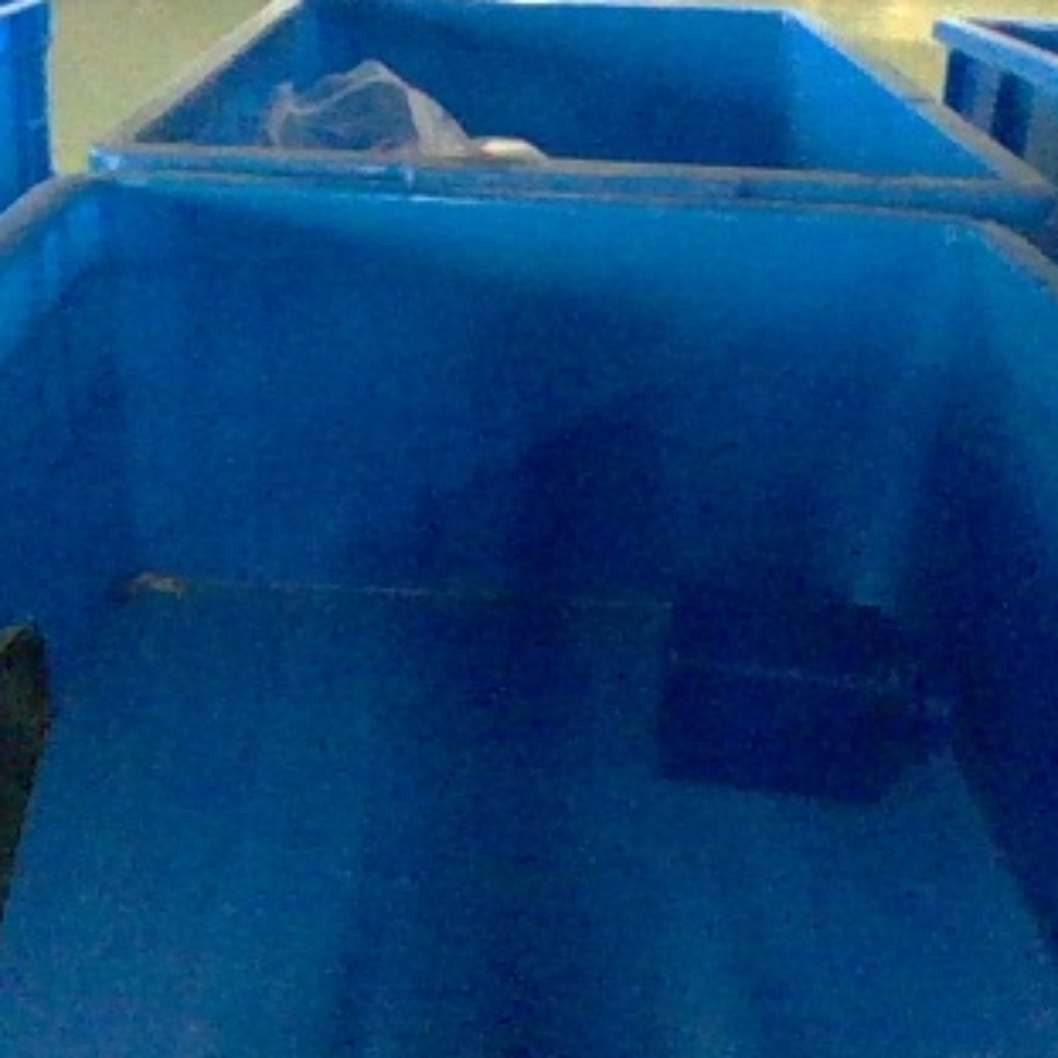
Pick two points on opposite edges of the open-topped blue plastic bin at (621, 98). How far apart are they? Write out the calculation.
True span ≈ 34.3 cm
Opposite edges: (194, 70), (958, 121)
Span in pixels = √((958 - 194)² + (121 - 70)²) = 766 px
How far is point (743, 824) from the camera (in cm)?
41.1
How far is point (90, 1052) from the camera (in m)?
0.335
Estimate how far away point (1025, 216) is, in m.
0.482
